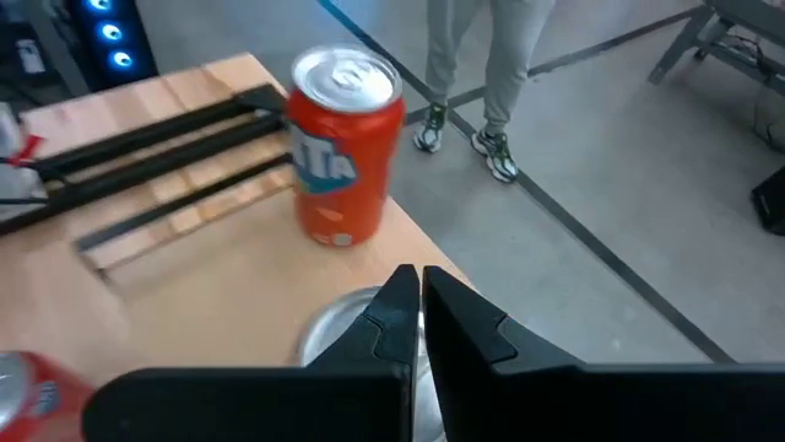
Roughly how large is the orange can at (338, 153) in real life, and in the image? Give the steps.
Physical span: about 12.6 cm
Edges: (324, 243), (355, 48)
Apparent span = sqrt((355 - 324)^2 + (243 - 48)^2) = 197 px
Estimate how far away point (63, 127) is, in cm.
50.4
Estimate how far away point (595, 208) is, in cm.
170.6
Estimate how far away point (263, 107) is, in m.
0.544
